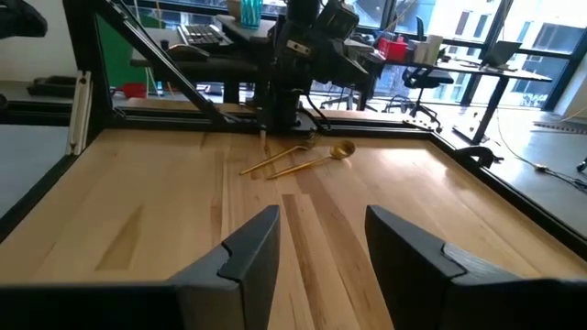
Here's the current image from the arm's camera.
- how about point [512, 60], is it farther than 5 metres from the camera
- no
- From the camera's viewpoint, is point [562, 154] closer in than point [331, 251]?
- no
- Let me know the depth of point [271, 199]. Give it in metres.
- roughly 0.45 metres
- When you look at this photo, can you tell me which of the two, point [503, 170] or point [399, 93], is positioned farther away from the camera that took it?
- point [399, 93]
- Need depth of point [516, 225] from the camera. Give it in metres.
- roughly 0.47 metres
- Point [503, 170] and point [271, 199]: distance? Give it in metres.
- roughly 3.02 metres
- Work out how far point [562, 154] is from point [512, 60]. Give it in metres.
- roughly 1.19 metres
